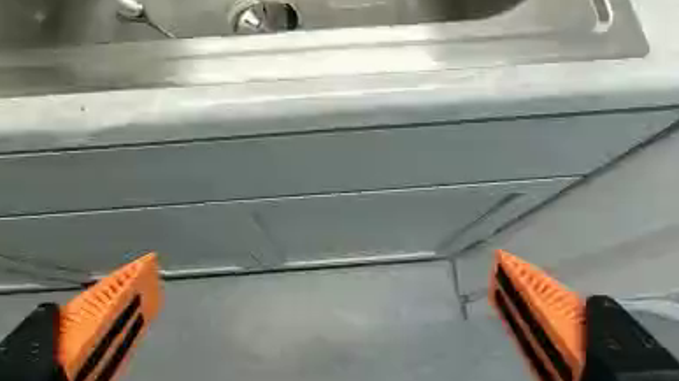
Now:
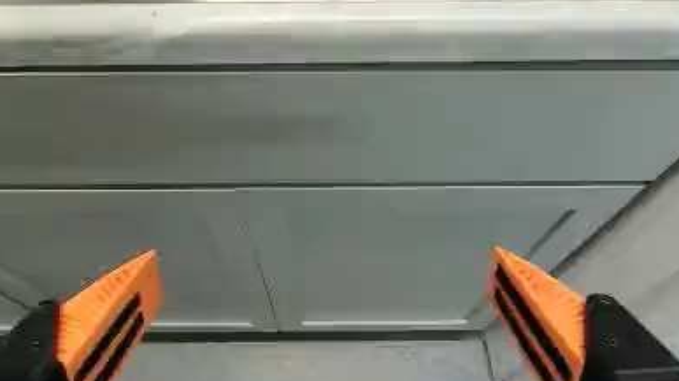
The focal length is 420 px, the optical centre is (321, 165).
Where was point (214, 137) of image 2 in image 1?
[171, 180]
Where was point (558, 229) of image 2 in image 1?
[502, 205]
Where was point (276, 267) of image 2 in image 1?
[253, 240]
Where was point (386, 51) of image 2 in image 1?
[321, 123]
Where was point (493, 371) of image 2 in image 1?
[459, 287]
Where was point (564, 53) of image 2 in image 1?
[492, 113]
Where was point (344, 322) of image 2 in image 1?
[324, 261]
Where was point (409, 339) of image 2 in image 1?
[385, 264]
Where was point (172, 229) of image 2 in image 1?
[150, 227]
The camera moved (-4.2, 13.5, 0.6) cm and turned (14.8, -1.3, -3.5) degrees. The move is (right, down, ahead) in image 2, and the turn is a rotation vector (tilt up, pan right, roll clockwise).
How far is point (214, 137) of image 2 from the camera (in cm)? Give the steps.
Match in image 1: (171, 180)
Lens distortion: small
Corrected for the turn = (171, 180) rotated by (-14.8, 1.3, 3.5) degrees = (172, 282)
Parallax in y = 282 - 137 = 145 px
Pixels from centre = 282 - 165 = 117 px
Depth = (focal length · move down - pixels from centre · move ahead) / parallax = (420 · 13.5 - 117 · 0.6) / 145 = (5670 - 70.2) / 145 = 5599.8 / 145 = 38.6 cm
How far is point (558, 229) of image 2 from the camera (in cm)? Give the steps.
Match in image 1: (502, 205)
Lens distortion: small
Corrected for the turn = (502, 205) rotated by (-14.8, 1.3, 3.5) degrees = (519, 333)
Parallax in y = 333 - 229 = 104 px
Pixels from centre = 333 - 165 = 168 px
Depth = (focal length · move down - pixels from centre · move ahead) / parallax = (420 · 13.5 - 168 · 0.6) / 104 = (5670 - 100.8) / 104 = 5569.2 / 104 = 53.5 cm
